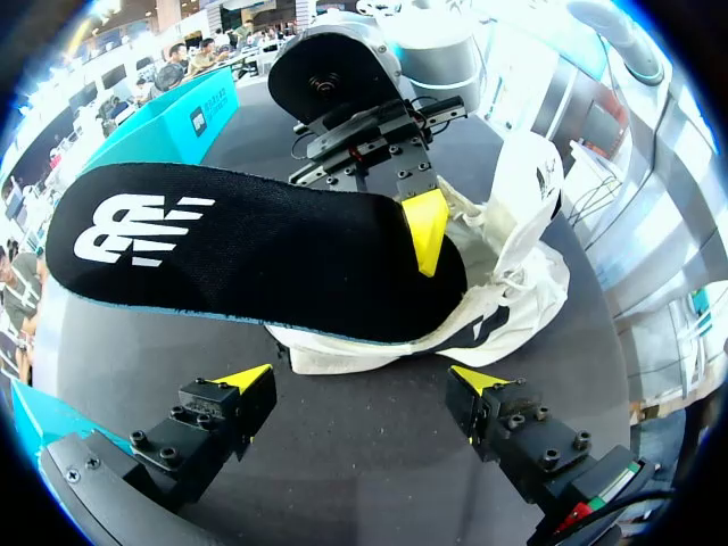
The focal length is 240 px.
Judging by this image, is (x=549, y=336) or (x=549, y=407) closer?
(x=549, y=407)

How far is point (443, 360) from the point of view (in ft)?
0.641

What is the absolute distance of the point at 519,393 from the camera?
0.061 meters

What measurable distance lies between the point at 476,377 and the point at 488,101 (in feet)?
11.189

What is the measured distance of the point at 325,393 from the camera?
180mm

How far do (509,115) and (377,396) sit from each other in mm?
3408

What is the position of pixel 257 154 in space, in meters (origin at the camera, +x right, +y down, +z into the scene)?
(-0.177, -0.211, 0.341)

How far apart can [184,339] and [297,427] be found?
14.3cm

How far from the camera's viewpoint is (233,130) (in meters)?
0.400

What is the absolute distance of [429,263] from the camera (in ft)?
0.363

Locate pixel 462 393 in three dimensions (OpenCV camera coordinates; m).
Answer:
(0.040, 0.045, 0.082)

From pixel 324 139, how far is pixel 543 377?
0.295 meters

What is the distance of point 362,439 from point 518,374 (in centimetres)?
15.8

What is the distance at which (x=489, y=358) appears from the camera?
17.1 cm

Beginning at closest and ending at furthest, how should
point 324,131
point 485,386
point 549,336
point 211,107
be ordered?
point 485,386
point 324,131
point 549,336
point 211,107

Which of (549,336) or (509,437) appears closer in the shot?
(509,437)

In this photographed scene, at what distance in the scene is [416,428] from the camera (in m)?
0.166

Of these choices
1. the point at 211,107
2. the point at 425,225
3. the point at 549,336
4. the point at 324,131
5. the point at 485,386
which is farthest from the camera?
the point at 211,107

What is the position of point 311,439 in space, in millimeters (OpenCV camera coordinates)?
(-41, 130, 159)

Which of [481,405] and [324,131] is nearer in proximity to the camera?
[481,405]

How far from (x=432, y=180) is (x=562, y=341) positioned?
249 mm

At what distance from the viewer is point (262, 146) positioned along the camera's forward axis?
1.161 feet

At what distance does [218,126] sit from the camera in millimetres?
390
